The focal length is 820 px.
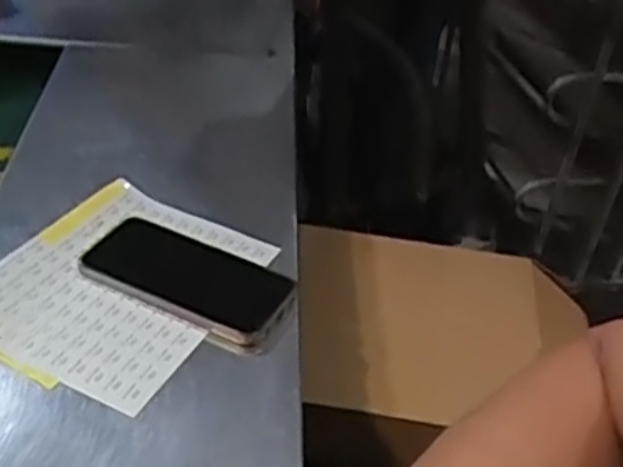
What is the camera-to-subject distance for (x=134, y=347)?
0.576 metres

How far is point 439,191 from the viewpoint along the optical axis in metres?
1.184

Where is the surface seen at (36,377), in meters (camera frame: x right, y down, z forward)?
(-0.184, 0.096, 0.549)

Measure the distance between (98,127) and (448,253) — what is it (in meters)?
0.366

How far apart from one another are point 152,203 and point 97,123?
13.5 cm

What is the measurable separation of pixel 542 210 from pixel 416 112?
0.365m

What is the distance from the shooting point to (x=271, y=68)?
35.63 inches

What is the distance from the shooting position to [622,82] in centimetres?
102.4

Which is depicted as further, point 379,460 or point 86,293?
point 379,460

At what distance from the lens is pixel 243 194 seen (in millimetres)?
755

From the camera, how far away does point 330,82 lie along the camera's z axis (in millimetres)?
1062

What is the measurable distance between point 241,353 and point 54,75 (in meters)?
0.438

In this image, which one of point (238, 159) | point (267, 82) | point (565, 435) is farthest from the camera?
point (267, 82)

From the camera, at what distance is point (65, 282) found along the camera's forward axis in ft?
2.024

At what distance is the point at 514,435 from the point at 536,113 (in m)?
0.927

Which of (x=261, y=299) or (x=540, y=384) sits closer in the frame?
(x=540, y=384)

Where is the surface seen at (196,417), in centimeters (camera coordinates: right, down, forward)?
(-7.7, 12.4, 55.0)

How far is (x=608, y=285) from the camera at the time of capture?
1.374 m

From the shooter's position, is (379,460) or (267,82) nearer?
(379,460)

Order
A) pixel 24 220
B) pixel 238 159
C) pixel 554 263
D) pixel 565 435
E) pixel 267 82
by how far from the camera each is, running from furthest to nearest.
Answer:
pixel 554 263
pixel 267 82
pixel 238 159
pixel 24 220
pixel 565 435

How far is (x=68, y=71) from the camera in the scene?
34.13 inches

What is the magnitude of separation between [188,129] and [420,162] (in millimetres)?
365

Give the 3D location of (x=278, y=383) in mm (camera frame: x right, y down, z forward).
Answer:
(-23, 105, 575)
